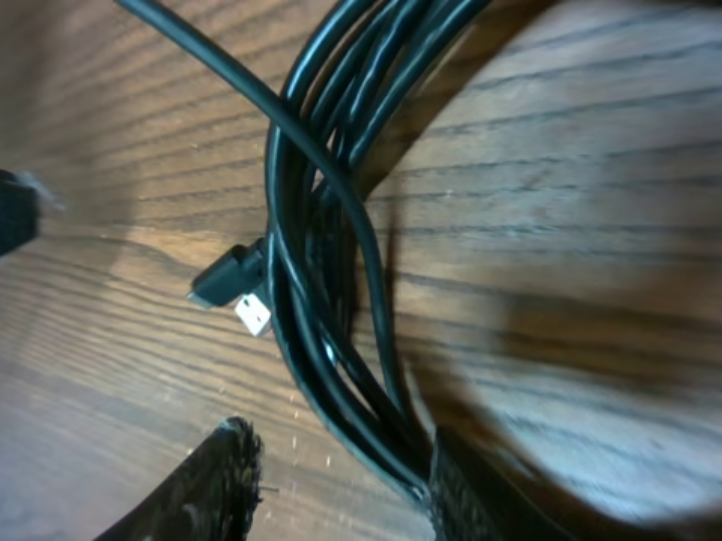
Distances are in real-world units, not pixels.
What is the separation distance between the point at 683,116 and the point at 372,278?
69mm

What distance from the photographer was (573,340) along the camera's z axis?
10.5 centimetres

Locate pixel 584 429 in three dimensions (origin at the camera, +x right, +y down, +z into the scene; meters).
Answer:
(0.049, 0.035, 0.108)

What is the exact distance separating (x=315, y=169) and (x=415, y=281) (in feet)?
0.120

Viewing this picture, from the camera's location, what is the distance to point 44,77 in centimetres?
17.9

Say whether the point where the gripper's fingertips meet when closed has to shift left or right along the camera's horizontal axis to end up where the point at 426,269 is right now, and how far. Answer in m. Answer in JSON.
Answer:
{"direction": "right", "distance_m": 0.018}

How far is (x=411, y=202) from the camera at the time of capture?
117 mm

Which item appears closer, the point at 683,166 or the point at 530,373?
the point at 683,166

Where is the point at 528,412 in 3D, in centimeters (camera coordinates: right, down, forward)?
(3.9, 3.3, 11.3)

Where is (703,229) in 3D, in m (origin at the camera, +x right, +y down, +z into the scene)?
(0.062, -0.008, 0.090)

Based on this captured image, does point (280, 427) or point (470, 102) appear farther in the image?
point (280, 427)

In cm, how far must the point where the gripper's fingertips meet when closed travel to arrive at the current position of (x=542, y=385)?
4.7

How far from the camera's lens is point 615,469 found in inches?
4.18

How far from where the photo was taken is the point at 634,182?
0.094 meters

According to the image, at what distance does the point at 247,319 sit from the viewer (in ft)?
0.485

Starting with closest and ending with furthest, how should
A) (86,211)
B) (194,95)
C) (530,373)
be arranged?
1. (530,373)
2. (194,95)
3. (86,211)

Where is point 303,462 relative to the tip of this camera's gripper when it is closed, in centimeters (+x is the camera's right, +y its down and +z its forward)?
(-1.6, 2.6, 5.8)

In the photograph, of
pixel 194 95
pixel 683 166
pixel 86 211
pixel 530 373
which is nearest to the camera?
pixel 683 166

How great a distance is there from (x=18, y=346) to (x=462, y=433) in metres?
0.222

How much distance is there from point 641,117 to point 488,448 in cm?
8.1

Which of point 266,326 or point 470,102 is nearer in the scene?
point 470,102

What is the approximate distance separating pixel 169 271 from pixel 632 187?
139 millimetres

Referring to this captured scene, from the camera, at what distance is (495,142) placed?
0.104 metres

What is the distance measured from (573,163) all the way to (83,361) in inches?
8.01

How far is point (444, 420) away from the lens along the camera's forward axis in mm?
125

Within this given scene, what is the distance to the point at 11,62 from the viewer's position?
188mm

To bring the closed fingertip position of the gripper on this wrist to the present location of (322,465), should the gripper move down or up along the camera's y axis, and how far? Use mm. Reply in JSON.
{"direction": "down", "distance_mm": 25}
